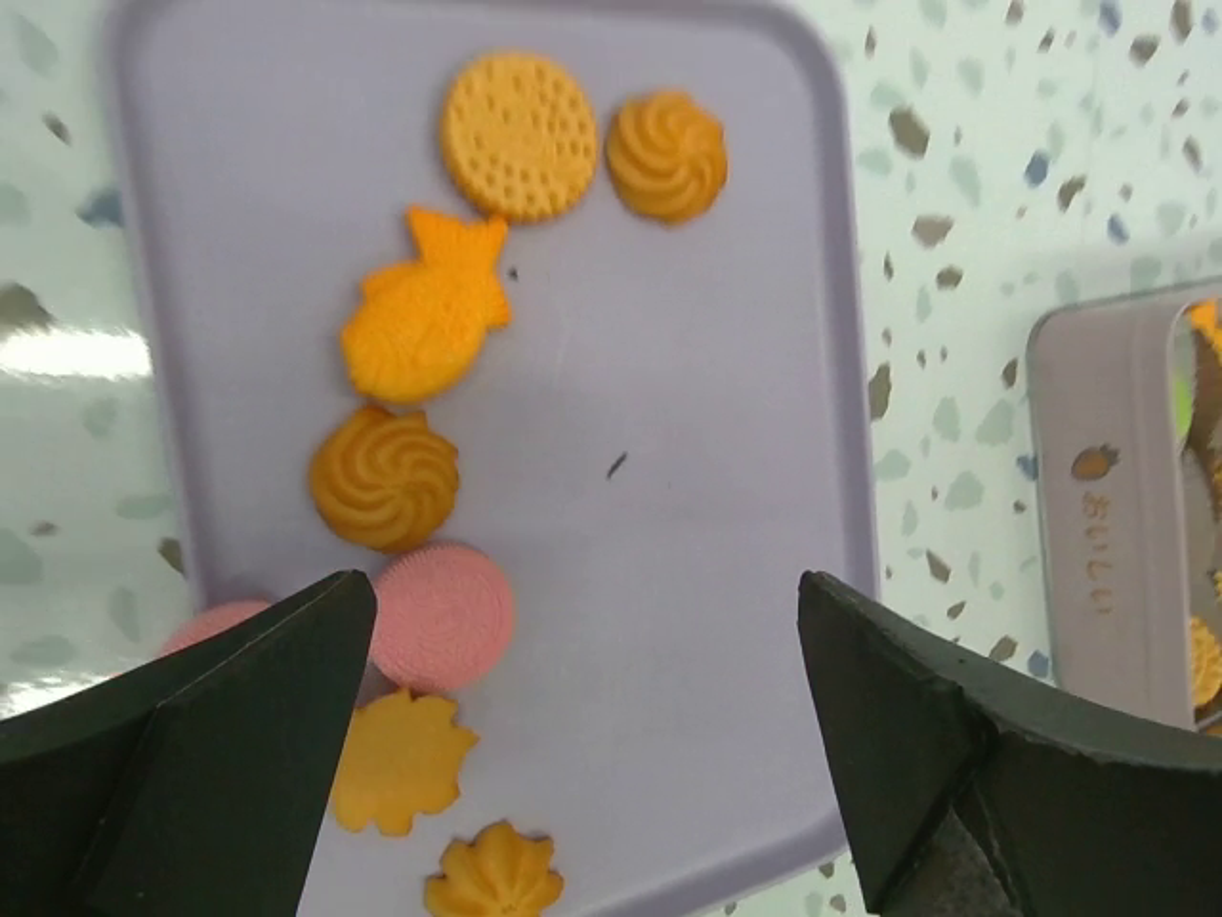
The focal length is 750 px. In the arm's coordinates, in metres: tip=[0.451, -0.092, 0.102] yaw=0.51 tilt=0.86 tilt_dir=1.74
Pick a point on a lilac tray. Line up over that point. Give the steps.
Lilac tray: pixel (707, 440)
Going straight down, the gripper lands at: (489, 531)
Offset right in the picture: about 0.075 m
Offset up in the picture: about 0.028 m
Picture right, in the arm's axes = (cos(yaw), sin(yaw)) = (cos(0.51), sin(0.51)) = (0.873, 0.488)
Picture up, in the arm's axes = (-sin(yaw), cos(yaw)) = (-0.488, 0.873)
Move = offset right * picture right + offset up * picture up = 0.075 * (0.873, 0.488) + 0.028 * (-0.488, 0.873) = (0.052, 0.061) m
Goal = tip + move = (0.451, -0.092) + (0.052, 0.061) = (0.503, -0.031) m
Length of the move = sqrt(0.052^2 + 0.061^2) = 0.080 m
Lined up to begin with (within 0.02 m)? 0.080 >= 0.02, so no
